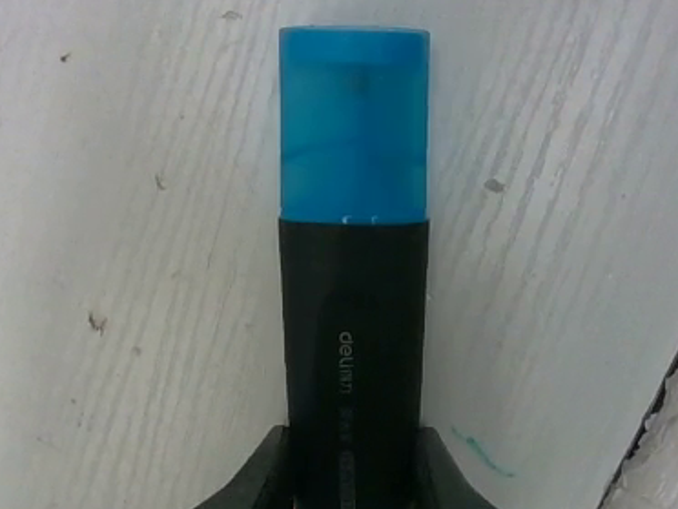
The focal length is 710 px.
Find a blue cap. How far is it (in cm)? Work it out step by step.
Location: (352, 81)
Edge pixels: (354, 30), (354, 223)
Size in the image = 223 - 30 = 193 px
Real size ~ 3.1 cm
Distance from the camera = focal length * real size / size in the image = 710 * 3.1 / 193 = 11.4 cm
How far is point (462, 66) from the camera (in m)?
0.13
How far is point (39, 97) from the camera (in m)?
0.13
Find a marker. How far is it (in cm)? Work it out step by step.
Location: (352, 230)
Edge pixels: (283, 300), (423, 300)
Size in the image = 423 - 283 = 140 px
Real size ~ 2.6 cm
Distance from the camera = focal length * real size / size in the image = 710 * 2.6 / 140 = 13.2 cm
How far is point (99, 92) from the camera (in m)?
0.13
